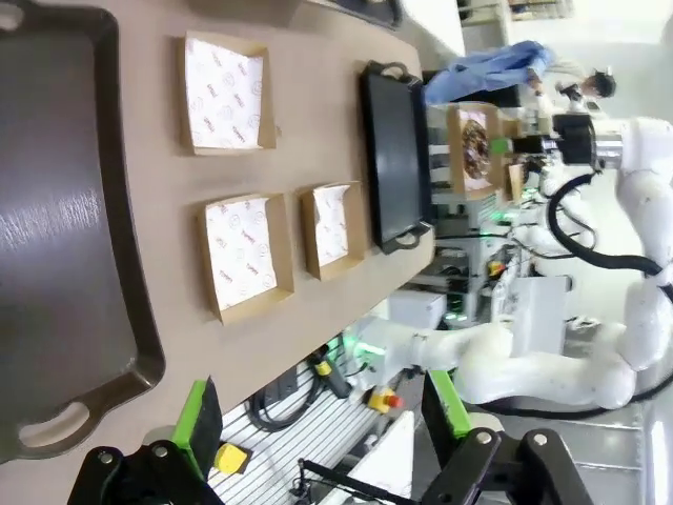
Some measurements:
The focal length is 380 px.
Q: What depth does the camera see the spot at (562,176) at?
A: 215.7cm
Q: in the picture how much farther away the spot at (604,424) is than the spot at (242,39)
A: 269.3cm
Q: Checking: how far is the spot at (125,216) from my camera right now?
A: 32.7cm
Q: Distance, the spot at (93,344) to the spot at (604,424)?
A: 458.6cm
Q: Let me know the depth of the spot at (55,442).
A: 26.9cm
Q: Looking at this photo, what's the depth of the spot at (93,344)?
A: 32.6cm
